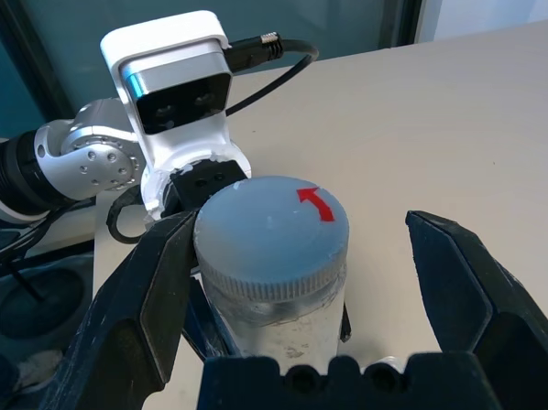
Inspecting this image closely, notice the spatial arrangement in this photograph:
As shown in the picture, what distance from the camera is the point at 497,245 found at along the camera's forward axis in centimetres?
36.6

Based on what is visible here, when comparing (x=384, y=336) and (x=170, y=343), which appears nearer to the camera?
(x=170, y=343)

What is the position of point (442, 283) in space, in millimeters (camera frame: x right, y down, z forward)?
(45, 21, 97)

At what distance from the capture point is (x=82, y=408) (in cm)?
6.0

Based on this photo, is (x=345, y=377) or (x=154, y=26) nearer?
(x=345, y=377)

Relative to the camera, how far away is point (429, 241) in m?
0.107

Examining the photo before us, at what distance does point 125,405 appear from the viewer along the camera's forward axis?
73 millimetres

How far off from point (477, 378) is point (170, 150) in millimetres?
174

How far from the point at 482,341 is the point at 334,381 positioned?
0.040 m

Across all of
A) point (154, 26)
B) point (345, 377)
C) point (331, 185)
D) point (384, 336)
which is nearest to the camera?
point (345, 377)

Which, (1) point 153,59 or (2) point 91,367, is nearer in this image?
(2) point 91,367

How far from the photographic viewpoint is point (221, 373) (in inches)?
2.38

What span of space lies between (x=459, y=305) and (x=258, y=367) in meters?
0.054

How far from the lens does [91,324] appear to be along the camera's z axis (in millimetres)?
73

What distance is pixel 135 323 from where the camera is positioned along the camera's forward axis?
7.3 cm

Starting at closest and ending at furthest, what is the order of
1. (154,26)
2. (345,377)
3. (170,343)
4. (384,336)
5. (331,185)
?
(345,377) < (170,343) < (154,26) < (384,336) < (331,185)

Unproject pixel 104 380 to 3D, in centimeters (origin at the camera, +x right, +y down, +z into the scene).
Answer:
(-3.1, 3.3, 6.7)

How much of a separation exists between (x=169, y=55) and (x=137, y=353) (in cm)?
12.7

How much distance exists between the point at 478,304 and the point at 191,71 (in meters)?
0.138

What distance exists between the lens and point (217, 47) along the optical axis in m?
0.164

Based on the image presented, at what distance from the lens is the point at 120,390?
0.072 metres

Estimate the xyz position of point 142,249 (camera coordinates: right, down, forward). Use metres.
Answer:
(-0.034, 0.012, 0.094)

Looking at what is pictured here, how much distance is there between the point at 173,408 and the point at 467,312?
0.255 meters
